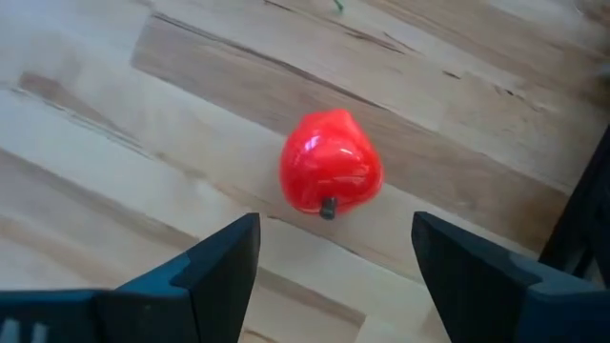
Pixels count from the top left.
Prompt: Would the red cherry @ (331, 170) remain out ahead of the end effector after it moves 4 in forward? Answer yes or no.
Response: no

